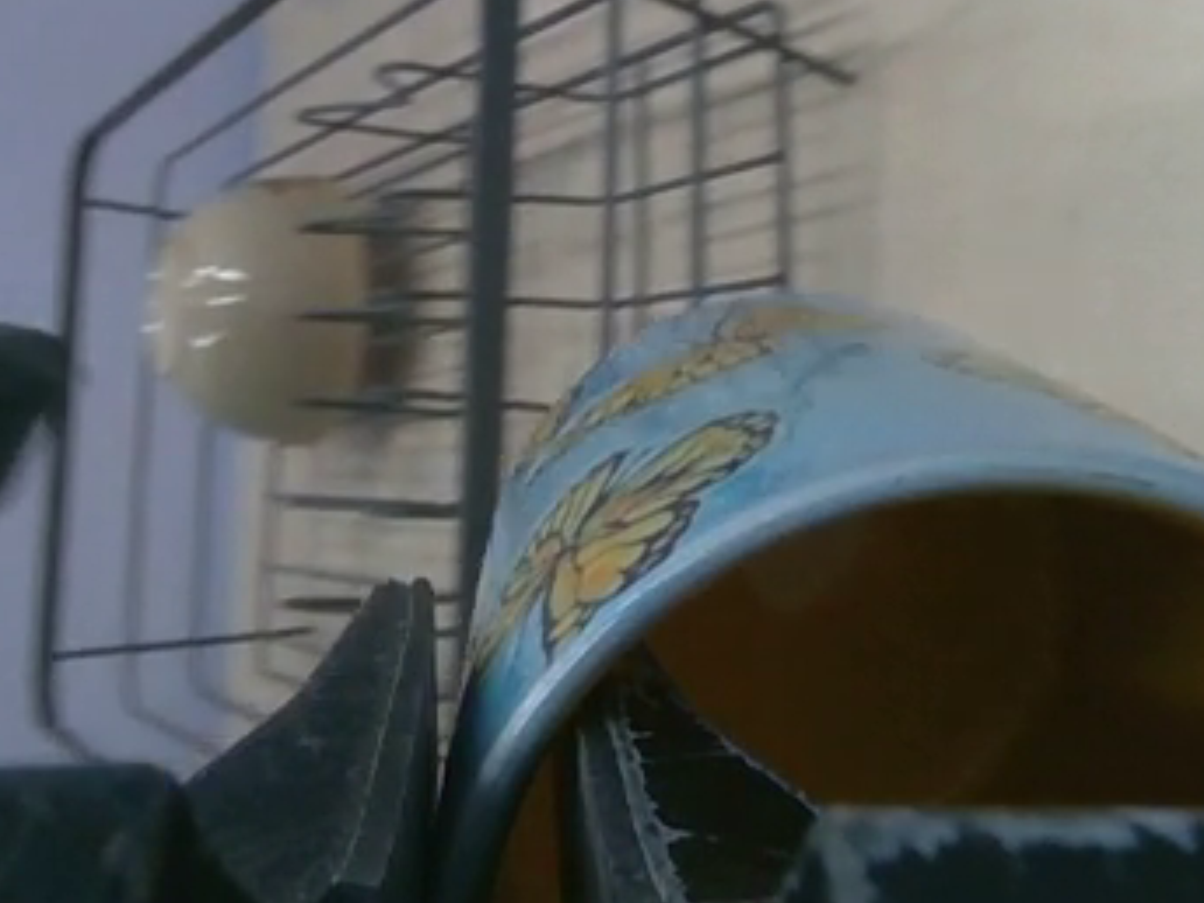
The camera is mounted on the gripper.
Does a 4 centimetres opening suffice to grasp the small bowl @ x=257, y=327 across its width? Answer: no
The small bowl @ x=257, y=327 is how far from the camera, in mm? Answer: Estimated at 583 millimetres.
